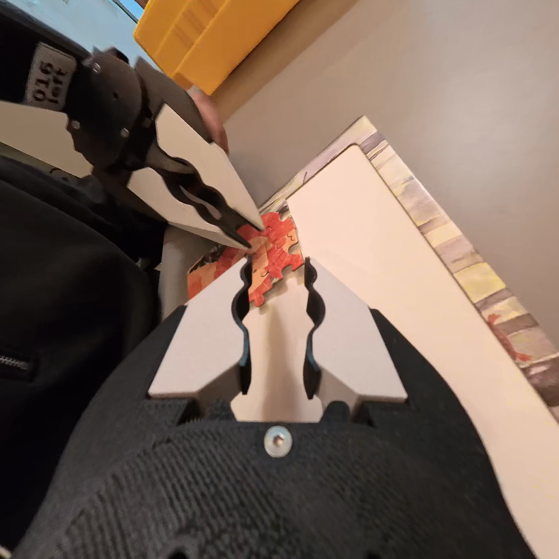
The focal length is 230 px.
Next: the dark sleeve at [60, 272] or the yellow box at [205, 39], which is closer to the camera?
The closer one is the dark sleeve.
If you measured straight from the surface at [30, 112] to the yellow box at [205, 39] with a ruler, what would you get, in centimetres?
The distance is about 396.7 cm.
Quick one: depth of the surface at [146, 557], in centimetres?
Depth: 3.6 cm.
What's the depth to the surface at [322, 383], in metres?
The camera is 0.071 m from the surface at [322, 383].
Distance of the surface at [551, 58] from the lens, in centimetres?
The depth is 10.5 cm.
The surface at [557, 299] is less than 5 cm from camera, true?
no
